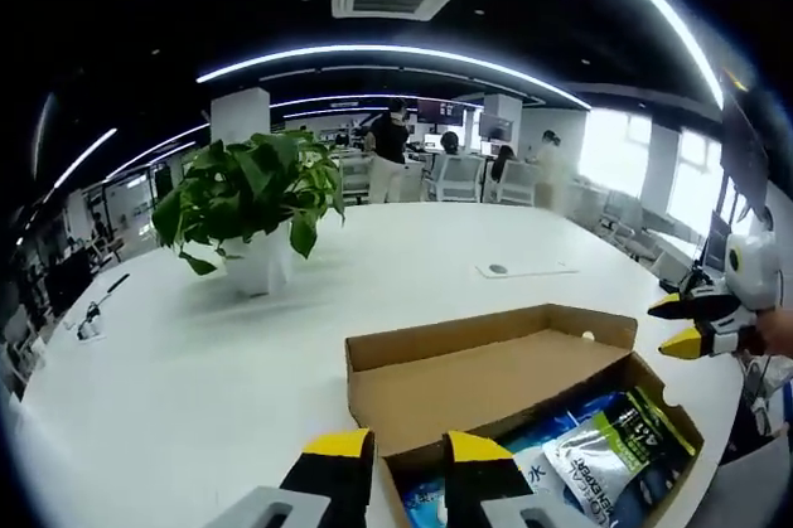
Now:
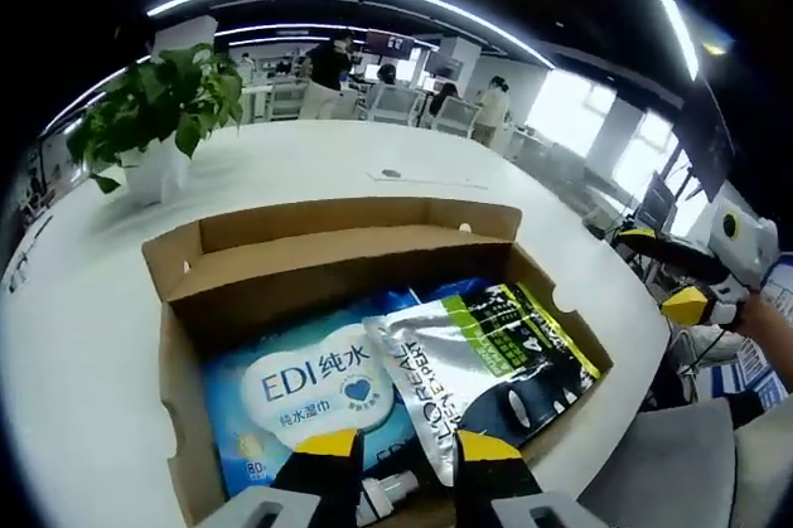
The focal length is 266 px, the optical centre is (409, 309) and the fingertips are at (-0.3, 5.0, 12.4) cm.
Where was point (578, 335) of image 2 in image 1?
[680, 424]
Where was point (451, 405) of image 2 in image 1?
[606, 500]
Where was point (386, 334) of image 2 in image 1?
[560, 455]
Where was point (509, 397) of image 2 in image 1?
[640, 485]
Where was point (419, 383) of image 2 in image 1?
[585, 488]
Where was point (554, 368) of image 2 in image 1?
[666, 456]
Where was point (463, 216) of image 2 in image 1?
[585, 324]
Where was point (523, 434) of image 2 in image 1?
[647, 510]
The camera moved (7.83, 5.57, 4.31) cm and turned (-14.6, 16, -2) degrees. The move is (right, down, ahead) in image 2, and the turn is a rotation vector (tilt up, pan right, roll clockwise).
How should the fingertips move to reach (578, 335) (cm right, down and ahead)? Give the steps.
In image 1: (680, 424)
Lens distortion: too large to triangulate
Estimated depth ≈ 19.8 cm
Right of the camera ≈ 14.7 cm
Down from the camera ≈ 2.3 cm
Offset = (right, down, depth) - fingertips = (14.7, 2.3, 19.8) - (-0.3, 5.0, 12.4) = (15.0, -2.7, 7.4) cm
Is that point where the fingertips would close? no
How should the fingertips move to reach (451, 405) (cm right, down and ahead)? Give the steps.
In image 1: (606, 500)
Lens distortion: too large to triangulate
Estimated depth ≈ 14.4 cm
Right of the camera ≈ 2.4 cm
Down from the camera ≈ 5.5 cm
Offset = (right, down, depth) - fingertips = (2.4, 5.5, 14.4) - (-0.3, 5.0, 12.4) = (2.7, 0.5, 2.0) cm
Is that point where the fingertips would close? no
